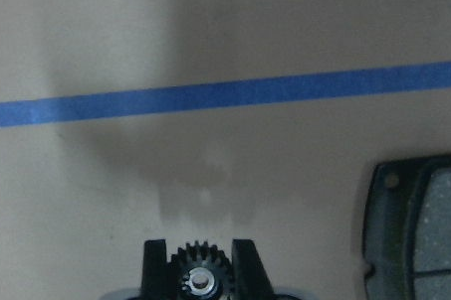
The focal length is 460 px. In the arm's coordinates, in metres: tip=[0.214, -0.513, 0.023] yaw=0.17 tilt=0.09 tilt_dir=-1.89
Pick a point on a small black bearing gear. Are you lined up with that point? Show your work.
Small black bearing gear: pixel (201, 267)
Spot straight below the gripper: (198, 268)
Error right in the picture ≈ 0.001 m
Error up in the picture ≈ 0.003 m
Picture right, in the arm's axes = (cos(yaw), sin(yaw)) = (cos(0.17), sin(0.17)) = (0.986, 0.169)
Picture up, in the arm's axes = (-sin(yaw), cos(yaw)) = (-0.169, 0.986)
Move = error right × picture right + error up × picture up = 0.001 × (0.986, 0.169) + 0.003 × (-0.169, 0.986) = (0.000, 0.003) m
Goal = tip + move = (0.214, -0.513) + (0.000, 0.003) = (0.214, -0.510) m
Distance to move = √(0.000² + 0.003²) = 0.003 m
Lined up (within 0.02 m)? 0.003 < 0.02, so yes
